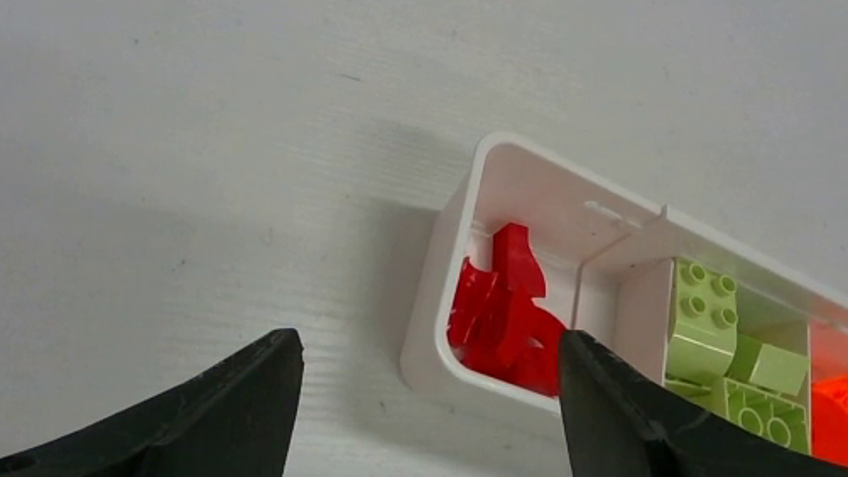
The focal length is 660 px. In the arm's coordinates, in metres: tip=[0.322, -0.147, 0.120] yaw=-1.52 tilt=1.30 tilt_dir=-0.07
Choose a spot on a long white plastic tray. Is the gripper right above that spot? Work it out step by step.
Long white plastic tray: at (603, 244)
Where the gripper would land: (316, 422)
Error right in the image ≈ 0.118 m
Error up in the image ≈ 0.083 m
Image right, in the arm's axes = (cos(yaw), sin(yaw)) = (cos(-1.52), sin(-1.52)) = (0.051, -0.999)
Image up, in the arm's axes = (-sin(yaw), cos(yaw)) = (0.999, 0.051)
Move = error right * image right + error up * image up = 0.118 * (0.051, -0.999) + 0.083 * (0.999, 0.051) = (0.089, -0.114) m
Goal = tip + move = (0.322, -0.147) + (0.089, -0.114) = (0.411, -0.261) m
Distance to move = sqrt(0.089^2 + (-0.114)^2) = 0.145 m
Lined up (within 0.02 m)? 0.145 >= 0.02, so no
